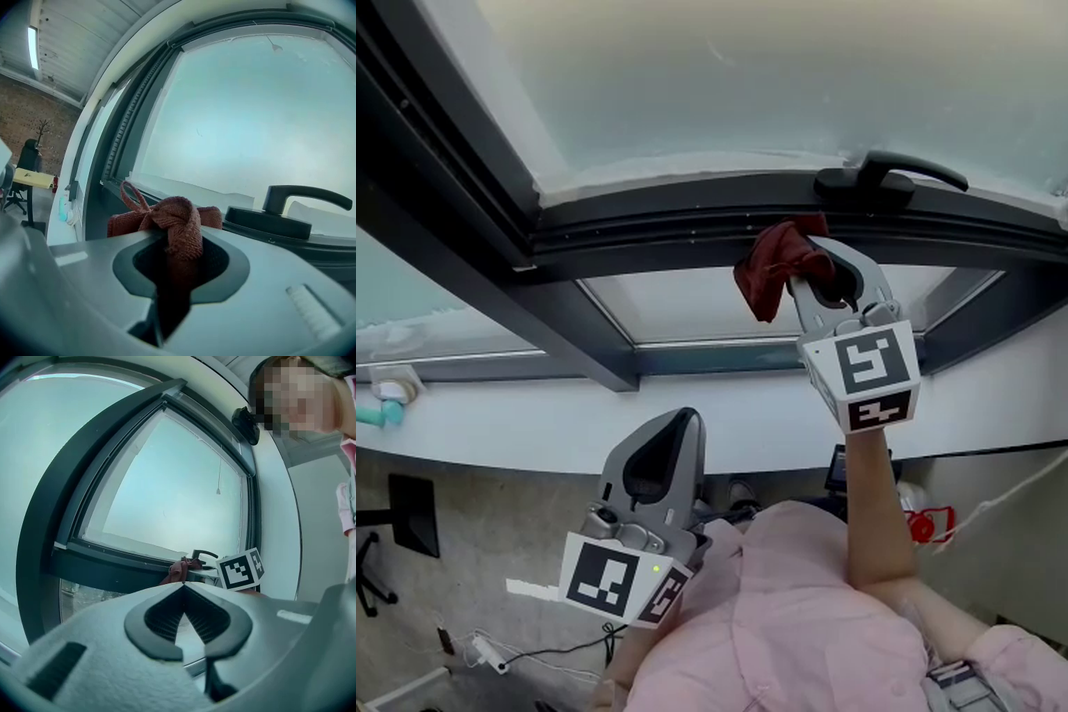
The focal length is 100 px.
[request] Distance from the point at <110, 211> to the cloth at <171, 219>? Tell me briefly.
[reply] 10.6 in or so.
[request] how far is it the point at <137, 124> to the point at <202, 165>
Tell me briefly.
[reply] About 11.0 in, straight-line.
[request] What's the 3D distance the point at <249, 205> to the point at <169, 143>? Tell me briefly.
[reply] Around 9.3 in.
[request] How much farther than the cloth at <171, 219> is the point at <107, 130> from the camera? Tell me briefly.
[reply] by 8.6 in
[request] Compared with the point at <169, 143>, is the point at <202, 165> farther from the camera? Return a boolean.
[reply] False
